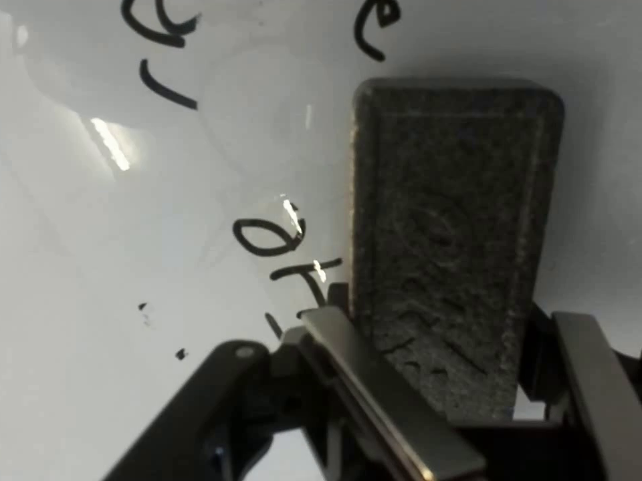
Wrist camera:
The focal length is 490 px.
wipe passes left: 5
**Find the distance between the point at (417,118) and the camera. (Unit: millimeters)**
The depth at the point at (417,118) is 118mm.

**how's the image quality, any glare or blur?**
The image is a bit soft, with a few bright glare spots on the shiny surface.

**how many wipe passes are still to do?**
There are 5 wipe passes left.

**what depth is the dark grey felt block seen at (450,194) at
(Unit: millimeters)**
Judging by eye, the dark grey felt block seen at (450,194) is 123mm from the camera.

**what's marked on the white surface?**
black handwritten strokes

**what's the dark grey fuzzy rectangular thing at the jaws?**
a felt board eraser

